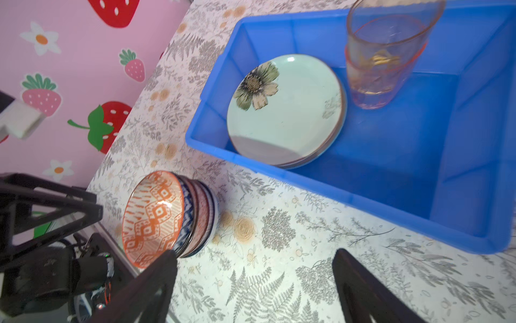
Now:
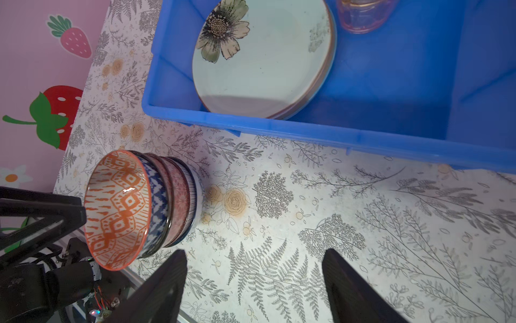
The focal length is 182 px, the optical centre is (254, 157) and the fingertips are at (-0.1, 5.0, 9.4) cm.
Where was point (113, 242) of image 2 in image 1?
[141, 244]
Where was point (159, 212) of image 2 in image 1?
[185, 227]
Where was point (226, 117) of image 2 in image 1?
[250, 161]
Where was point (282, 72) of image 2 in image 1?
[299, 128]
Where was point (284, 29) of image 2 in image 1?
[305, 95]
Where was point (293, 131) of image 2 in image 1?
[301, 182]
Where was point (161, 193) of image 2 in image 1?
[190, 211]
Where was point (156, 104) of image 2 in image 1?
[197, 138]
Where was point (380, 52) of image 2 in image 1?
[382, 127]
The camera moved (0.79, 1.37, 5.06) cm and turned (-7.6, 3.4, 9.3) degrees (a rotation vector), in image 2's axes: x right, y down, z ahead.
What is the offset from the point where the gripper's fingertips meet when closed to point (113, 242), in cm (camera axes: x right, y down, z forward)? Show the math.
In image 1: (141, 244)
Lens distortion: small
Corrected for the turn = (141, 244) rotated by (7.6, -3.4, -9.3) degrees = (146, 236)
Disparity in x = 146 − 113 = 33 px
Pixels from centre = 146 − 254 = -108 px
Depth = (focal length × move right − pixels from centre × move ahead) / disparity = (182 × 0.79 − (-108) × 5.06) / 33 = (143.78 − (-546.48)) / 33 = 690.26 / 33 = 20.9 cm
Right of the camera ≈ -16.3 cm
Down from the camera ≈ 9.2 cm
From the fingertips = (right, down, depth) − fingertips = (-16.3, 9.2, 20.9) − (-0.1, 5.0, 9.4) = (-16.2, 4.2, 11.5) cm
Would the fingertips close on that exact spot? no
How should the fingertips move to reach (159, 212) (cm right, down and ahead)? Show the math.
In image 1: (185, 227)
Lens distortion: small
Corrected for the turn = (185, 227) rotated by (7.6, -3.4, -9.3) degrees = (186, 212)
Disparity in x = 186 − 159 = 27 px
Pixels from centre = 186 − 254 = -68 px
Depth = (focal length × move right − pixels from centre × move ahead) / disparity = (182 × 0.79 − (-68) × 5.06) / 27 = (143.78 − (-344.08)) / 27 = 487.86 / 27 = 18.1 cm
Right of the camera ≈ -9.6 cm
Down from the camera ≈ 5.2 cm
From the fingertips = (right, down, depth) − fingertips = (-9.6, 5.2, 18.1) − (-0.1, 5.0, 9.4) = (-9.5, 0.2, 8.7) cm
Would the fingertips close on that exact spot? no
